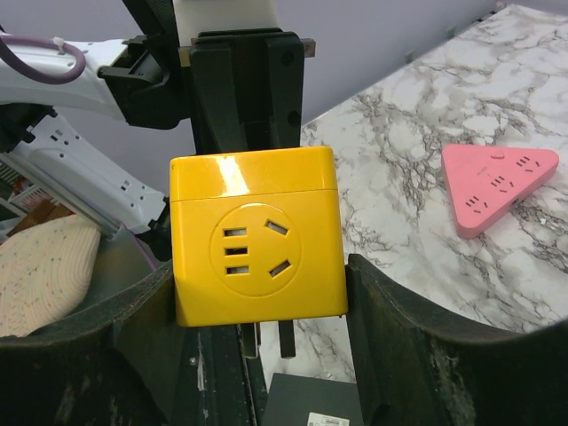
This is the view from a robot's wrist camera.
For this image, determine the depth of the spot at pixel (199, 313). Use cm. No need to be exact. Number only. 11
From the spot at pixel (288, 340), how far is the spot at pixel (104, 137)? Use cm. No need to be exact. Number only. 77
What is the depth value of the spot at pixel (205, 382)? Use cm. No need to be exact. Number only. 49
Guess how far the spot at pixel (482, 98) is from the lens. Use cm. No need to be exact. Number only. 58
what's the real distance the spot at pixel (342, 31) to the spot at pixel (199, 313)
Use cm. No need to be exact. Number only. 76
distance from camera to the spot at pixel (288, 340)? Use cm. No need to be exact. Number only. 13
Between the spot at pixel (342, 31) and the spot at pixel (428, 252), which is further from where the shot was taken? spot at pixel (342, 31)
